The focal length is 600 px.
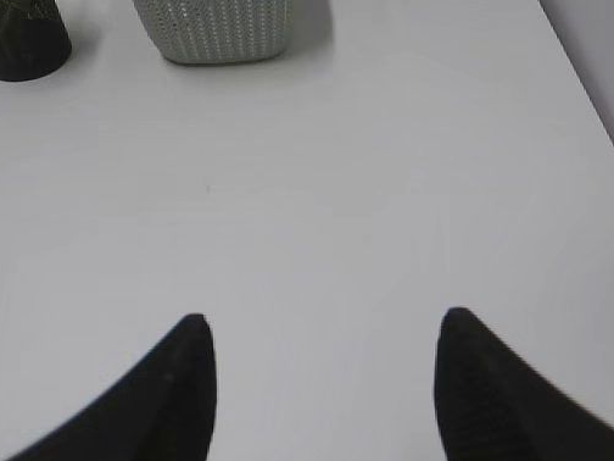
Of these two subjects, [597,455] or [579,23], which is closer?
[597,455]

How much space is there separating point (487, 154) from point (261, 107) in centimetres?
18.9

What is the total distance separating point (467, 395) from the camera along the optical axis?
99 mm

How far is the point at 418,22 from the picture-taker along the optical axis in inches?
22.35

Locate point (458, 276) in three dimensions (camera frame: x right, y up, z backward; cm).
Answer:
(10.1, -3.1, -39.5)

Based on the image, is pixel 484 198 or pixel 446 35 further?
pixel 446 35

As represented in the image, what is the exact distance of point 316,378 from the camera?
35.6 centimetres

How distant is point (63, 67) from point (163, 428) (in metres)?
0.519

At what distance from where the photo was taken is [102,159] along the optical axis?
18.56 inches

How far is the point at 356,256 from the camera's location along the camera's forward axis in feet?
1.338

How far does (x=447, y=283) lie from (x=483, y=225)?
0.058 meters

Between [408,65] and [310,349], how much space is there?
28.8cm

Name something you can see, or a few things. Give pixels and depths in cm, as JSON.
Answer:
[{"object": "pen holder", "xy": [7, 20], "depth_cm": 49.5}]

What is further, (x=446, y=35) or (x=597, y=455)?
(x=446, y=35)

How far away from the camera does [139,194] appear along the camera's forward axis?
0.449m

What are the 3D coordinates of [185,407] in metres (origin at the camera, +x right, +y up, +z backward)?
(-0.020, -0.029, -0.098)

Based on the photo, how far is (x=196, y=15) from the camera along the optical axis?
0.485 metres

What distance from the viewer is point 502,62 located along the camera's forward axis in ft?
1.736
